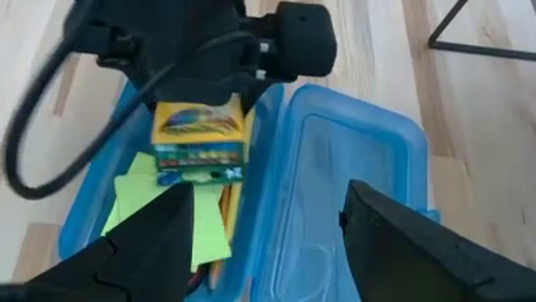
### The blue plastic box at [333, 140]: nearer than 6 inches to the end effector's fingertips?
Nope.

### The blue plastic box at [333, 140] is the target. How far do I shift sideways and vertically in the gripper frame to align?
Right: 3.5 inches, down: 3.9 inches.

